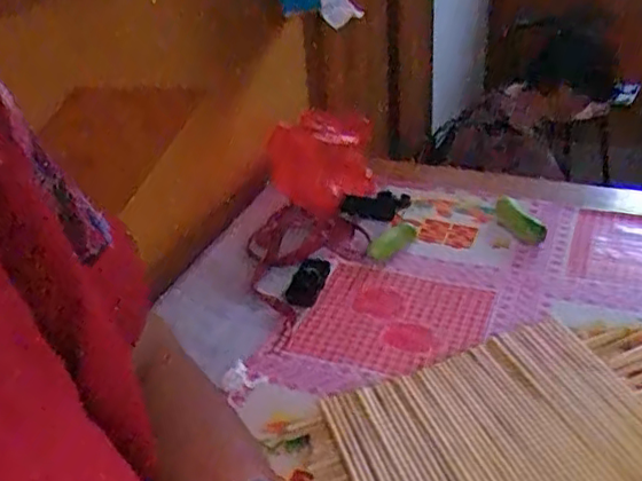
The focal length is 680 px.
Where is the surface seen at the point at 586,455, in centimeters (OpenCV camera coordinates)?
(30.3, 24.5, 77.4)

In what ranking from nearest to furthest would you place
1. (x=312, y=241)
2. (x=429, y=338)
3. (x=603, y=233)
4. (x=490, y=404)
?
(x=490, y=404)
(x=429, y=338)
(x=603, y=233)
(x=312, y=241)

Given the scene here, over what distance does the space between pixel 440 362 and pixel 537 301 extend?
218mm

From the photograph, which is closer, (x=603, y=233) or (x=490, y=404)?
(x=490, y=404)

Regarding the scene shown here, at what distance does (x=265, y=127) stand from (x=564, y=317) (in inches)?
23.47

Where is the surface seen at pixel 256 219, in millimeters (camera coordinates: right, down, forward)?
(-122, -40, 1279)

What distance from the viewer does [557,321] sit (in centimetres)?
100.8

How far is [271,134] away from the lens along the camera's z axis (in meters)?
1.21

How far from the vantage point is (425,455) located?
2.745 feet

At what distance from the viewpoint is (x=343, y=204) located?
127.5 cm

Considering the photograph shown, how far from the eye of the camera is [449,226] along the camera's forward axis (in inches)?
48.97

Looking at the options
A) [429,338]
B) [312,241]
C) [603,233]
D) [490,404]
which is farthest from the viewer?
[312,241]

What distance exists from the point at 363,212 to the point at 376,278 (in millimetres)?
145

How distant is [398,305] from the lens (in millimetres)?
1114

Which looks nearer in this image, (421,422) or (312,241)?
(421,422)

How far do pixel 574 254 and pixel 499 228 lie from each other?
0.478ft

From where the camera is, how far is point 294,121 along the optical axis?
4.040 ft

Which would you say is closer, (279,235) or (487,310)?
(487,310)

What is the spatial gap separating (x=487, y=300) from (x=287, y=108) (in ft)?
1.54

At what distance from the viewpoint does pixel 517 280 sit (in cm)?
108.6

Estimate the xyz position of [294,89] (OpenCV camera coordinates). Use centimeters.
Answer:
(-4.7, -26.2, 117.8)

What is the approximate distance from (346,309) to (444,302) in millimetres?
155

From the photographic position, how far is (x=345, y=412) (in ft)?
2.95
